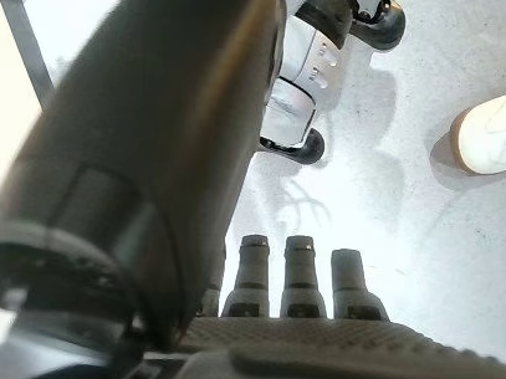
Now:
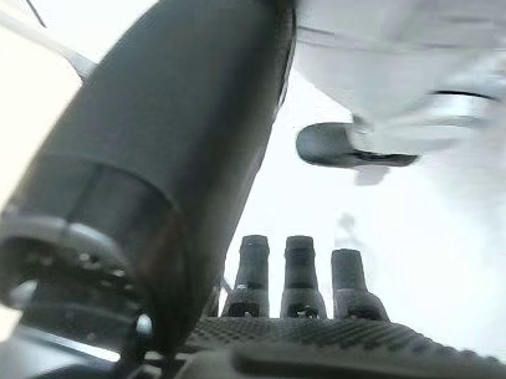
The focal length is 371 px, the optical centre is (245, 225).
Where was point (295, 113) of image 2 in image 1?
hidden
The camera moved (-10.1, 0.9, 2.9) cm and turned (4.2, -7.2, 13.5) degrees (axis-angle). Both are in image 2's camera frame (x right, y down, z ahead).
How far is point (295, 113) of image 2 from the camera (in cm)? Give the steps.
Same point in image 1: hidden, so can't triangulate
Depth ~ 73.3 cm
